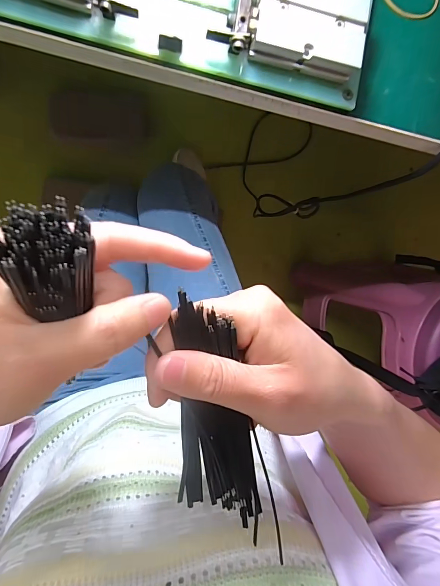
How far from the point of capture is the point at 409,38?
0.866 ft

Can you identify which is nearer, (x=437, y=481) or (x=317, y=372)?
(x=317, y=372)

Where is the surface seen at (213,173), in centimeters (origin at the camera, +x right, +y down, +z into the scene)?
(-2.1, -35.1, 98.7)

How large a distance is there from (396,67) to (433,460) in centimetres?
30.0

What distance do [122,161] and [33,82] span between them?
0.957ft

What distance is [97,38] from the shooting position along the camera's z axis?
0.212m

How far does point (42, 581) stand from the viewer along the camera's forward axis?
6.54 inches

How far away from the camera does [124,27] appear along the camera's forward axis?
0.702ft

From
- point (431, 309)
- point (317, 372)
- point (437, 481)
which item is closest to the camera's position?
point (317, 372)

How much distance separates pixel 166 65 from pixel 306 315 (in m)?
0.759

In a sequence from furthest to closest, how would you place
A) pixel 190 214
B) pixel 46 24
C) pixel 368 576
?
pixel 190 214, pixel 46 24, pixel 368 576

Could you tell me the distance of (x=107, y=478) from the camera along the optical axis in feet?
0.768

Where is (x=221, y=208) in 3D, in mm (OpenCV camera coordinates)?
(5, -254, 1009)

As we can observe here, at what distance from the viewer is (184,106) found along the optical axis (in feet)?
3.149

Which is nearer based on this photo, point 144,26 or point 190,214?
point 144,26

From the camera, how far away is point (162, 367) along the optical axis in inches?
5.36

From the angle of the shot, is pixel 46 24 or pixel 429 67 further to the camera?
pixel 429 67

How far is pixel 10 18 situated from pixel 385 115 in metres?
0.273

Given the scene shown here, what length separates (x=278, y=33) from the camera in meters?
0.213

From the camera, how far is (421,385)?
571 mm

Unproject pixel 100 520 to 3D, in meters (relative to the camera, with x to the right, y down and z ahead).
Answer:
(-0.068, 0.129, 0.201)

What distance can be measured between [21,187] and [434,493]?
1.026m

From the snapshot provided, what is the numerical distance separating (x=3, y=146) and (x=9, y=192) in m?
0.118
